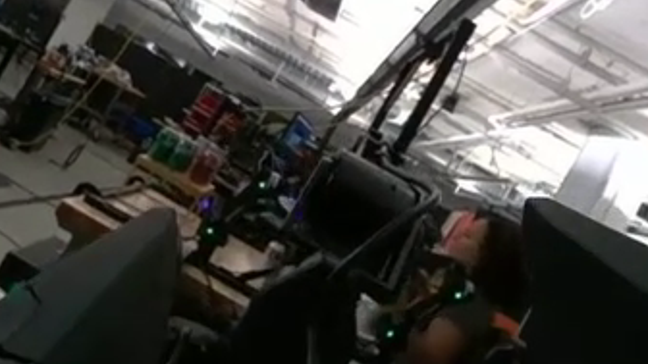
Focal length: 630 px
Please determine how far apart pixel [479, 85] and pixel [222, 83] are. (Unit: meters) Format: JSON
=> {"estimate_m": 2.31}
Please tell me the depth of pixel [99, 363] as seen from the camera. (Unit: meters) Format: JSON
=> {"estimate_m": 0.07}
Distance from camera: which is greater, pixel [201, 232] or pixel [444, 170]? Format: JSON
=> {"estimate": "pixel [444, 170]"}
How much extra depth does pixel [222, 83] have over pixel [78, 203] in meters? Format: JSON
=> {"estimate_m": 3.90}
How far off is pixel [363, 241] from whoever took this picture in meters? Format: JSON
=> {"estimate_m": 0.39}
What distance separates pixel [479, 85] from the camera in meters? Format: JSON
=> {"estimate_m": 5.64}
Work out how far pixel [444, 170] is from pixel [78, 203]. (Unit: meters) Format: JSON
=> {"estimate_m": 4.42}
